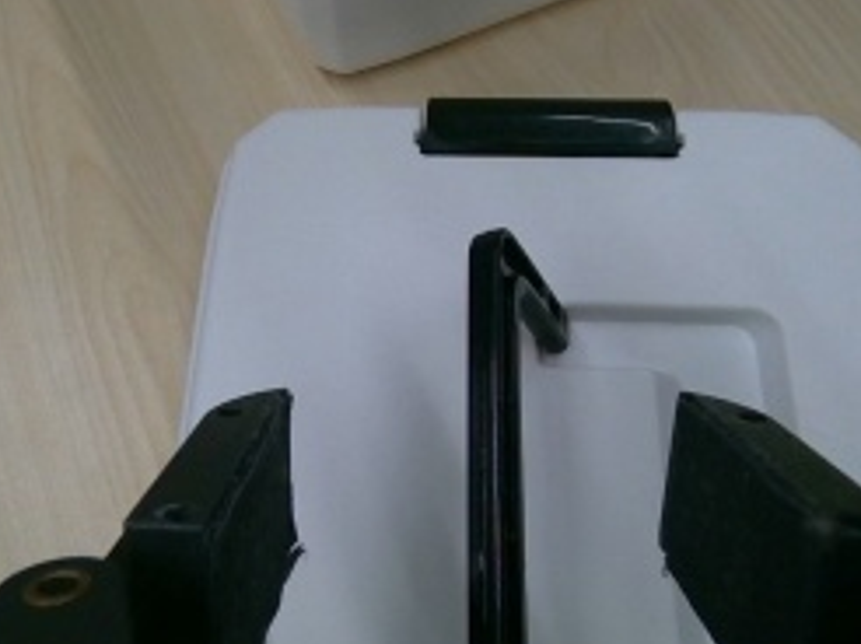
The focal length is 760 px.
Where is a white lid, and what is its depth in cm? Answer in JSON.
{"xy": [365, 232], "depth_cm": 20.7}
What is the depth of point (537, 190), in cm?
21.1
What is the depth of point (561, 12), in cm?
25.7
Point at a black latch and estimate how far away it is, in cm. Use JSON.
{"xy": [547, 127], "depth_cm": 21.4}
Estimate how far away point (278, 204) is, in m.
0.209
